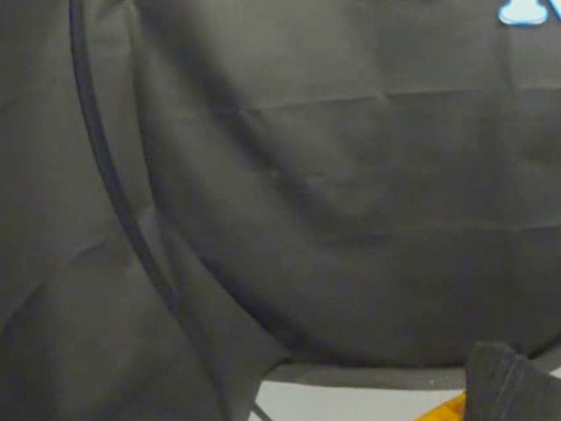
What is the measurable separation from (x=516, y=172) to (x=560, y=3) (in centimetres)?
48.2

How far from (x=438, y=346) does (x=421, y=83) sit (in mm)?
845

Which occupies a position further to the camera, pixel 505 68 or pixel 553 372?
pixel 553 372

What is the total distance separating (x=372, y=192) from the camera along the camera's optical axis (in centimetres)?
96.4

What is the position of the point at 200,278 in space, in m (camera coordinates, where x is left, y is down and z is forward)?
(0.231, 0.203, 1.119)

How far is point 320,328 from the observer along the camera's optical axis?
1.195 metres

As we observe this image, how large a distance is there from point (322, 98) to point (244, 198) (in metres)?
0.337

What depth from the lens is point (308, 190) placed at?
1.000 metres

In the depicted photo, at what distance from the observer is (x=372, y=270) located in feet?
3.461

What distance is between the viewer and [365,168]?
0.942m

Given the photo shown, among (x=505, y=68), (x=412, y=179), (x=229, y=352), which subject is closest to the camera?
(x=505, y=68)

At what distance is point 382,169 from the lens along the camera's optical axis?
0.932 metres

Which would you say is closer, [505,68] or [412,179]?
[505,68]

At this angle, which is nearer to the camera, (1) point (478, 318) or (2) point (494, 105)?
(2) point (494, 105)

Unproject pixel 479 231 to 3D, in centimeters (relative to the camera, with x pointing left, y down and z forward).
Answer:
(-48.3, 6.4, 92.6)

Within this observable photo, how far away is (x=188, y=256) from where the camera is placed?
111.7 cm

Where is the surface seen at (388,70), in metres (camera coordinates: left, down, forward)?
(-0.218, -0.346, 0.839)

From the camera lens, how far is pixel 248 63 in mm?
901

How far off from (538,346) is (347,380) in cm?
61.2

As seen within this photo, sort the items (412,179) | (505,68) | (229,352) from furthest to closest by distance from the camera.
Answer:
(229,352), (412,179), (505,68)

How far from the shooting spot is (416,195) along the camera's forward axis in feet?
3.069

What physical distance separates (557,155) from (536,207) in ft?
0.521

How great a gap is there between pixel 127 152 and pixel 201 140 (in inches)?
7.69
